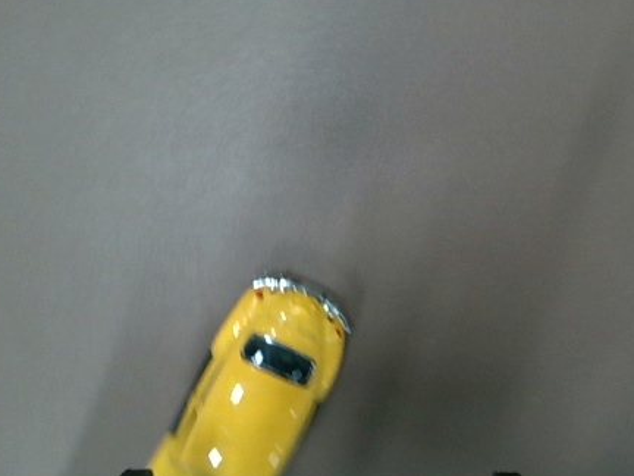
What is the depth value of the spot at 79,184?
Maybe 0.207 metres.
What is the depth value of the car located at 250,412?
Maybe 0.177 metres.
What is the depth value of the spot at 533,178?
Maybe 0.207 metres.
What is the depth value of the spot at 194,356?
Maybe 0.212 metres.
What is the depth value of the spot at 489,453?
Maybe 0.216 metres.
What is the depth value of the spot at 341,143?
Maybe 0.206 metres.
